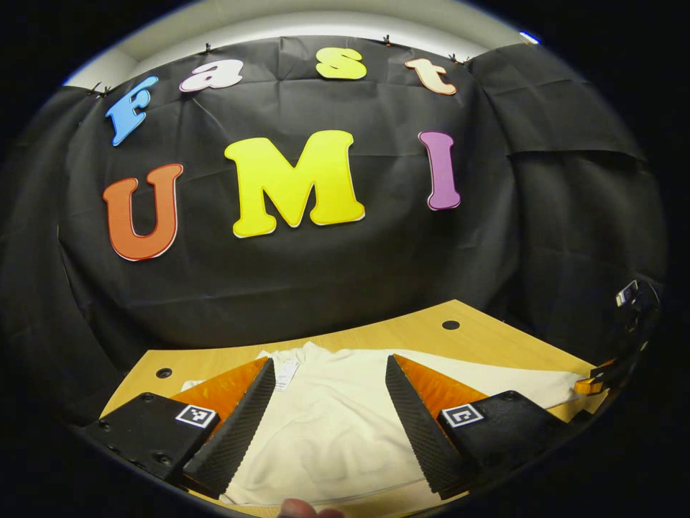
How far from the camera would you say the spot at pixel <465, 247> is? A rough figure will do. 67 cm.
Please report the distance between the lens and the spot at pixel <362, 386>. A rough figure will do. 36 cm.
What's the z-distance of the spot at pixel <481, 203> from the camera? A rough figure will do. 65 cm.
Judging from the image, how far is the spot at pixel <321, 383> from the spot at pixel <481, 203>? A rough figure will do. 75 cm.
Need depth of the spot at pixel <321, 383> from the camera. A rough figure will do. 38 cm.
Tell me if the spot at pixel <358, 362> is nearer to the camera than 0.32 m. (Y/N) N.
